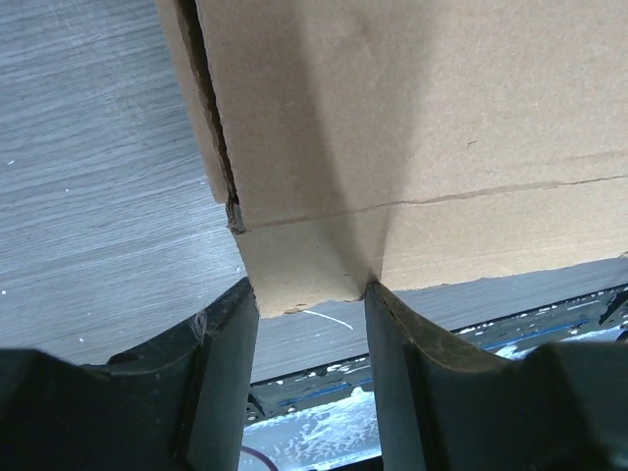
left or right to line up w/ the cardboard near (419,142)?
right
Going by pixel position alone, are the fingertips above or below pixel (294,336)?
above
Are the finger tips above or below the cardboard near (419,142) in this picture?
below
